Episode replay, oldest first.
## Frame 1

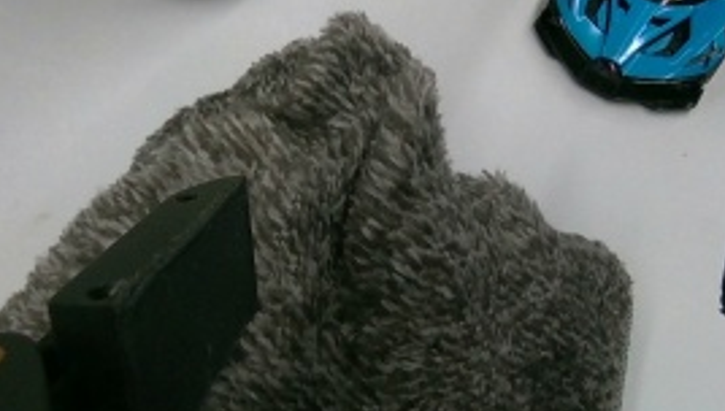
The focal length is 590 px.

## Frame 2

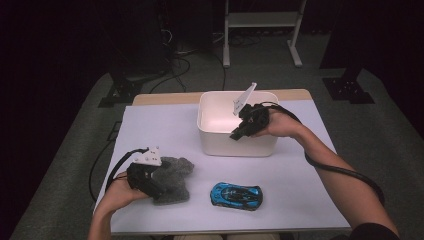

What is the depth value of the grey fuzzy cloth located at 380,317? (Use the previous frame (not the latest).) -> 116 millimetres.
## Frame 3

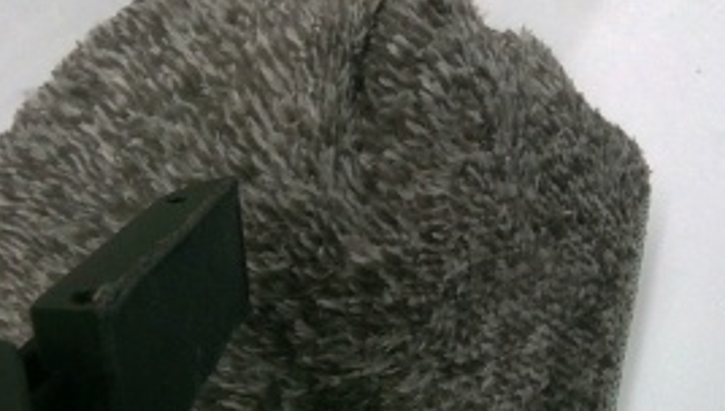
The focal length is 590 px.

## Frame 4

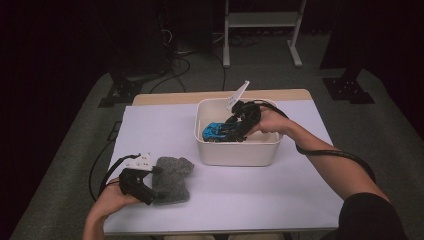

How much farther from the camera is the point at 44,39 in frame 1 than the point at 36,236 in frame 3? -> 101 millimetres.
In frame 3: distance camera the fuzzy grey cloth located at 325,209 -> 106 millimetres.
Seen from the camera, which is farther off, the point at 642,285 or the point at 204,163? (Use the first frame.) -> The point at 642,285.
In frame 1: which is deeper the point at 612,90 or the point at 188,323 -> The point at 612,90.
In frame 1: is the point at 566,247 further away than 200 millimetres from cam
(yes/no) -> No.
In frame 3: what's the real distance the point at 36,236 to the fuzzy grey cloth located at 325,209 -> 67 millimetres.
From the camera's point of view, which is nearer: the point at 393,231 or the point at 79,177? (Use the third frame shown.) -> The point at 393,231.
